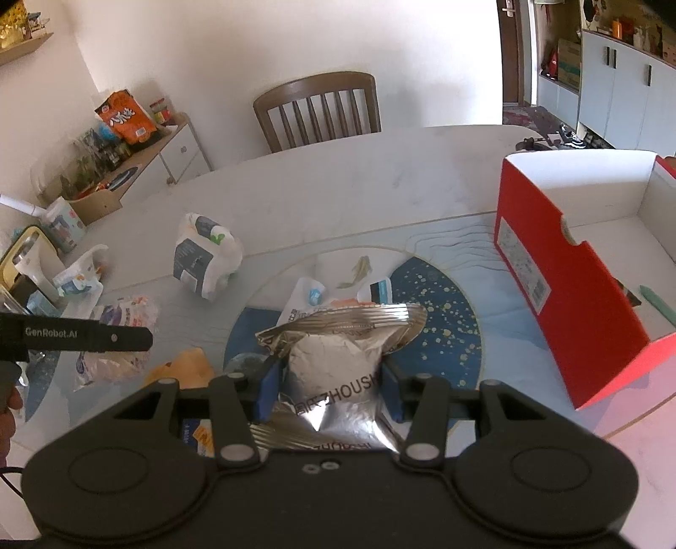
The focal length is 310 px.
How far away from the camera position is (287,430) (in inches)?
4.91

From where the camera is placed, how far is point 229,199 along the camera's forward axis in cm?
50.5

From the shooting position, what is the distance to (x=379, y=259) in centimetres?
33.8

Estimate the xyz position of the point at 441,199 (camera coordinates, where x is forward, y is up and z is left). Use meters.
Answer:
(0.384, 0.118, -0.144)

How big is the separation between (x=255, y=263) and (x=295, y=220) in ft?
0.279

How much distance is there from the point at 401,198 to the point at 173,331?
33.3 centimetres

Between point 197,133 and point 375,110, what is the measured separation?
71.7 cm

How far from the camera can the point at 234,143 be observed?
1.159m

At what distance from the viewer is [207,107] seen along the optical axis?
1.021 m

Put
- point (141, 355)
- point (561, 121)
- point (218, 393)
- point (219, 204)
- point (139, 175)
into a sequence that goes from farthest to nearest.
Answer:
point (561, 121)
point (139, 175)
point (219, 204)
point (141, 355)
point (218, 393)

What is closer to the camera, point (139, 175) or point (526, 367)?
point (526, 367)

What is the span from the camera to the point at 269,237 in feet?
1.335

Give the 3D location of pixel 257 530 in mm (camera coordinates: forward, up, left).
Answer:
(37, -37, 11)

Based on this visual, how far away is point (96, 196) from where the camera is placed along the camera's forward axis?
622mm

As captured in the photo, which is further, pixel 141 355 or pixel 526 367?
pixel 526 367

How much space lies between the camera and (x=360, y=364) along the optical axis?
0.132 m

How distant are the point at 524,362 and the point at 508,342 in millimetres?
24

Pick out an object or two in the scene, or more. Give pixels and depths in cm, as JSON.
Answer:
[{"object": "tabletop", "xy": [338, 190], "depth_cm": 44.4}, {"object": "silver foil packet", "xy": [338, 368], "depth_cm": 13.1}]
